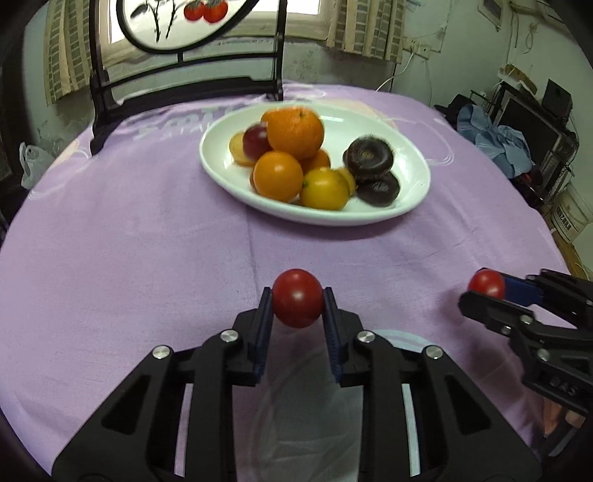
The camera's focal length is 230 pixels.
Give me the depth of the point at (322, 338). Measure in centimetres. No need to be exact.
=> 13 centimeters
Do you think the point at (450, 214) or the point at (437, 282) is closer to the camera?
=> The point at (437, 282)
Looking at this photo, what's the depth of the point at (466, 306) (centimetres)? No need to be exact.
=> 11 centimeters
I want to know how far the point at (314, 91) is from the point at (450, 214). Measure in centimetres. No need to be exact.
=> 37 centimeters
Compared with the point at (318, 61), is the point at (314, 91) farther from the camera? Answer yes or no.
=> No
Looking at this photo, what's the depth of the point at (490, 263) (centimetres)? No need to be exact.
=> 17 centimeters
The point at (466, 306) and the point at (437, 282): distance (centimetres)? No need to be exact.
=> 6 centimeters
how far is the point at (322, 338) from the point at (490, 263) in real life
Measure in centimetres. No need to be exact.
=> 19 centimeters
